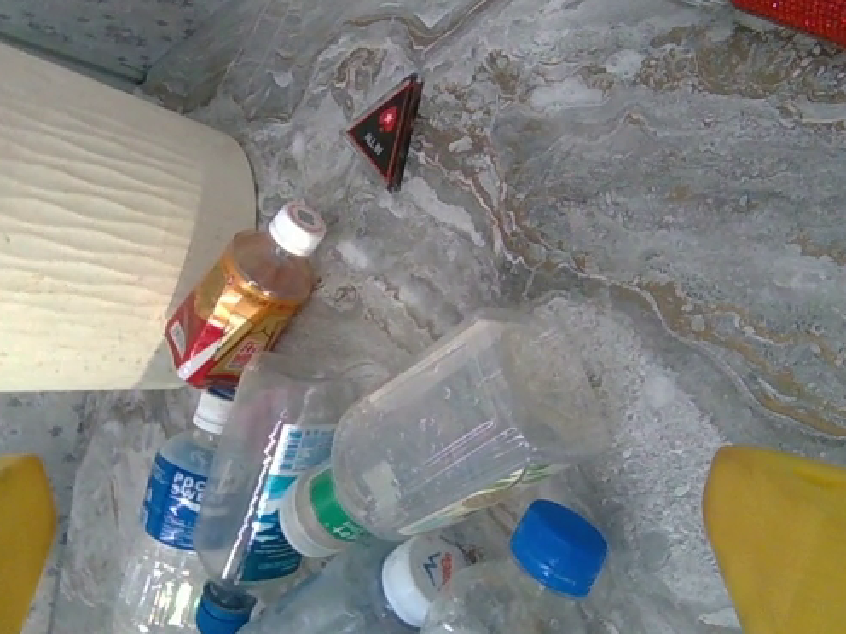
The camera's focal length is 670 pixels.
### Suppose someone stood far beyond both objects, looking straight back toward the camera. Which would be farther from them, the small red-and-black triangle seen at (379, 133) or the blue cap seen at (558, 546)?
the blue cap

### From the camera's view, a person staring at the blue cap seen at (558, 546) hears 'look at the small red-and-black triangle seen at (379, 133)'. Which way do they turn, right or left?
left

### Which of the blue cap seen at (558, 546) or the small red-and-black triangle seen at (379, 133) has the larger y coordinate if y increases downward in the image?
the blue cap

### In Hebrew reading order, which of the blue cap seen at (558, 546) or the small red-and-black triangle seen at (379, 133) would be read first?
the blue cap

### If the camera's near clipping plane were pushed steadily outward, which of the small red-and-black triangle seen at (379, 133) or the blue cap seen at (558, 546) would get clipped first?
the blue cap

